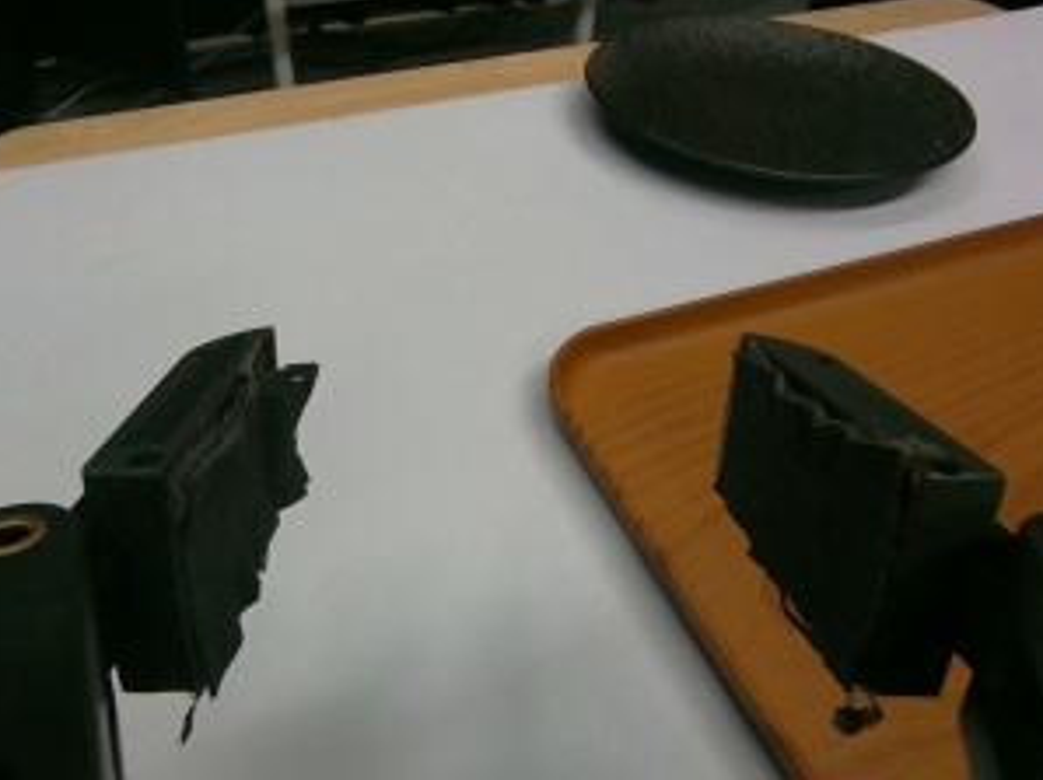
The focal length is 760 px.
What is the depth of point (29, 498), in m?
0.250
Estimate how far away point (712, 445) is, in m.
0.262
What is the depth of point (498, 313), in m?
0.319
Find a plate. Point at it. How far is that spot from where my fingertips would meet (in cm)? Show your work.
Where the fingertips would meet: at (502, 374), depth: about 11.2 cm
Plate: at (775, 103), depth: about 44.2 cm
Ahead = object depth - fingertip depth = 44.2 - 11.2 = 33.0 cm
Right of the fingertips: about 18.9 cm
Down from the fingertips: about -15.3 cm
Distance = sqrt(ahead^2 + right^2 + down^2) = sqrt(33.0^2 + 18.9^2 + (-15.3)^2) = 41.0 cm
